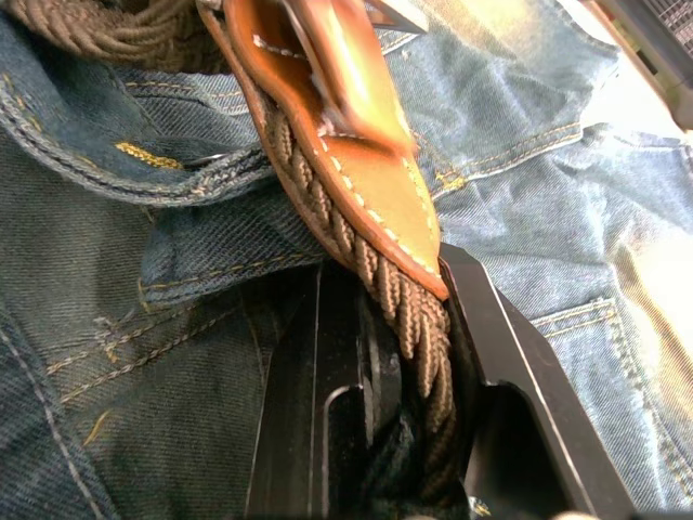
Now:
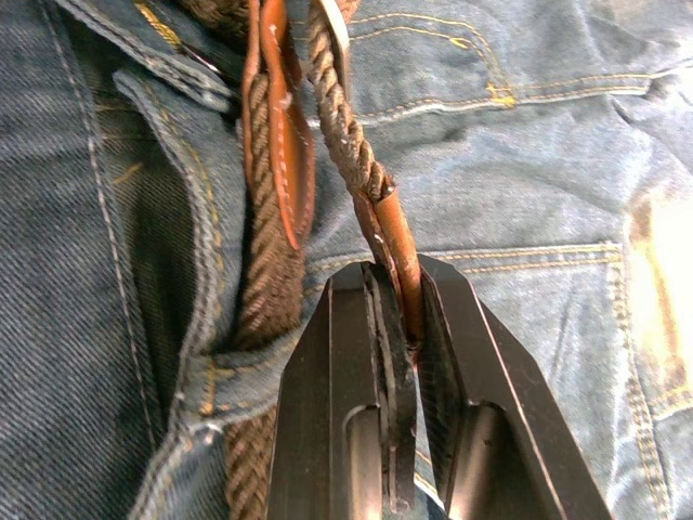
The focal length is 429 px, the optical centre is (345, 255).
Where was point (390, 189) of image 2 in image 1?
moved
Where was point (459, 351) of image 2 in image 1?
on the gripper
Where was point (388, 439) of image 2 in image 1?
on the gripper
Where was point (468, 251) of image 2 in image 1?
hidden
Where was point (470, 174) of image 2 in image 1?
hidden
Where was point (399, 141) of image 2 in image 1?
hidden
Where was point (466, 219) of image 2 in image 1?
hidden
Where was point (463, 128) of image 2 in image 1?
hidden
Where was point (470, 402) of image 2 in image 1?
on the gripper
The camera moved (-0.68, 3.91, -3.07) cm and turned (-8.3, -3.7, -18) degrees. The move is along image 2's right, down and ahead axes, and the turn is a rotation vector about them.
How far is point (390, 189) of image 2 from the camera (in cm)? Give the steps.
Same point in image 1: it moved, so can't triangulate
Estimated depth ≈ 7.7 cm
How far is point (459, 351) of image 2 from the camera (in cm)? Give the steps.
Same point in image 1: it moves with the camera, so can't triangulate
Estimated depth ≈ 6.4 cm
